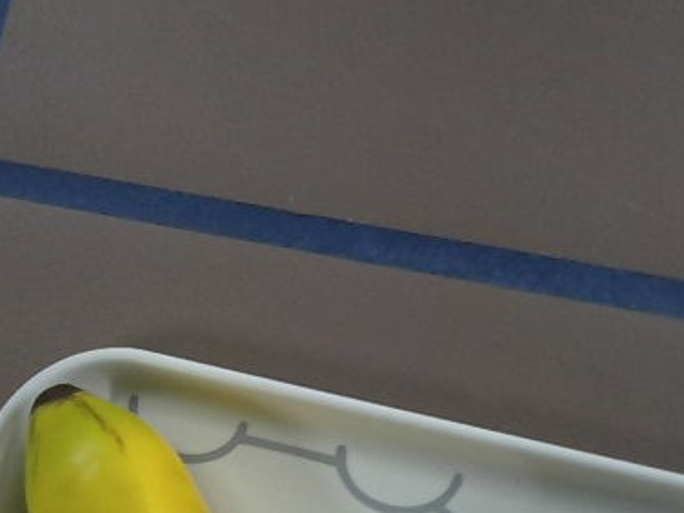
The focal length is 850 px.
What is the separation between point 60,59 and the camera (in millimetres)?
240

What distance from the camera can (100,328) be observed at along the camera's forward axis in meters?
0.222

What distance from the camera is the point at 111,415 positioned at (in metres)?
0.189

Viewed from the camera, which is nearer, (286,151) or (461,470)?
(461,470)

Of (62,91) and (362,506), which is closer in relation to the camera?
(362,506)

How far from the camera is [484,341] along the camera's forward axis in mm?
209

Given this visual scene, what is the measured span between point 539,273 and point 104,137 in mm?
121

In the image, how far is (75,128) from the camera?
0.235m

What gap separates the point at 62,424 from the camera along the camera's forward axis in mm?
187

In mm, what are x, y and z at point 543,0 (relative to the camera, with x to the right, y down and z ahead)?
(53, -67, 227)

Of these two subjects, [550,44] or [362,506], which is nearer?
[362,506]

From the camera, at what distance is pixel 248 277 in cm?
22.0

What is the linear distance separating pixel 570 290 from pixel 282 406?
0.252ft

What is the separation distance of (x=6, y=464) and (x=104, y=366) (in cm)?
3.4

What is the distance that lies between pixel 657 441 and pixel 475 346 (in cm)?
4.8

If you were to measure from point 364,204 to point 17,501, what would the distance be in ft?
0.381

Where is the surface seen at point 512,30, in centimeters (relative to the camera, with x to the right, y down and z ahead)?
(4.4, -5.9, 22.6)

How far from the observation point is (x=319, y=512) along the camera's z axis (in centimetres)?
20.3

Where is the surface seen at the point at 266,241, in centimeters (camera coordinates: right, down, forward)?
(-2.0, -0.4, 22.2)

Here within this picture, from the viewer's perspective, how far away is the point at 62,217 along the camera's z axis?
23.0 centimetres
